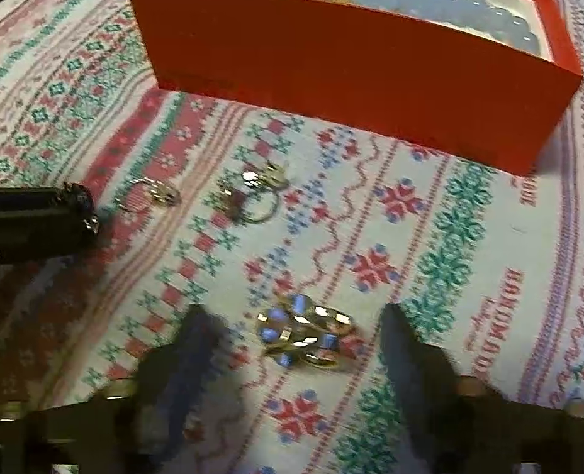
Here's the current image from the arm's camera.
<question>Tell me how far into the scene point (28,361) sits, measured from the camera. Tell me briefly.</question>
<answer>127 mm.</answer>
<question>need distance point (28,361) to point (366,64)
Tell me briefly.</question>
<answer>That's roughly 184 mm.</answer>
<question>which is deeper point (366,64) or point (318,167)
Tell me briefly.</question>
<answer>Point (318,167) is the more distant one.</answer>
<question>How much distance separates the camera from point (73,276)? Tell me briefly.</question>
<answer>146 mm from the camera.</answer>
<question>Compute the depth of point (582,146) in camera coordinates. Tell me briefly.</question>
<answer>Close to 157 mm.</answer>
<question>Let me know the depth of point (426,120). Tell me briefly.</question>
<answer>About 153 mm.</answer>
